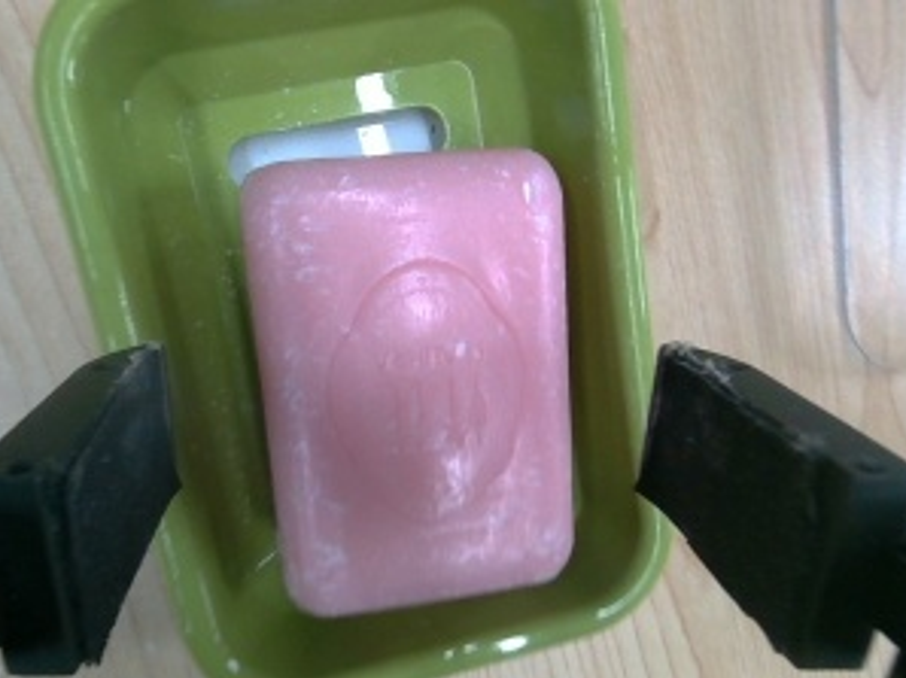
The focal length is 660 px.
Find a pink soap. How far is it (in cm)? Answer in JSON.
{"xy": [402, 244], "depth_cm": 9.5}
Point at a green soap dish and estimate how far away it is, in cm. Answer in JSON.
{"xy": [174, 77], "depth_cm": 11.2}
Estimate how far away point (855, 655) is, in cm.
6.7
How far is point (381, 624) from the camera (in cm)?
12.2
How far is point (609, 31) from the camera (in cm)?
10.3
